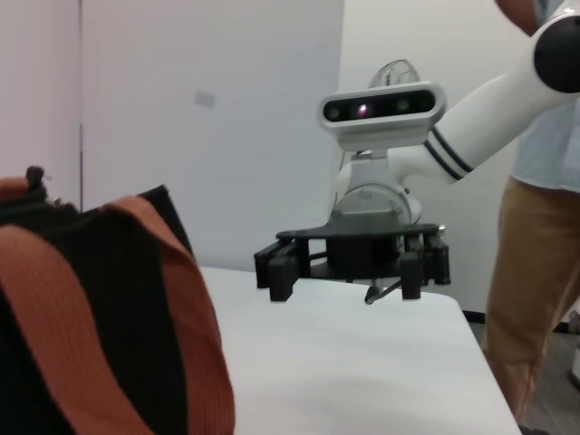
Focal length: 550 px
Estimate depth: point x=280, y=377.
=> 52.1 centimeters.
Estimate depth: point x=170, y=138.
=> 84.0 centimeters.
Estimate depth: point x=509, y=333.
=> 128.1 centimeters.
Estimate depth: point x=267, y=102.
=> 81.5 centimeters.
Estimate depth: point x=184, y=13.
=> 80.3 centimeters.
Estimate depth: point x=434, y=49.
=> 241.9 centimeters.
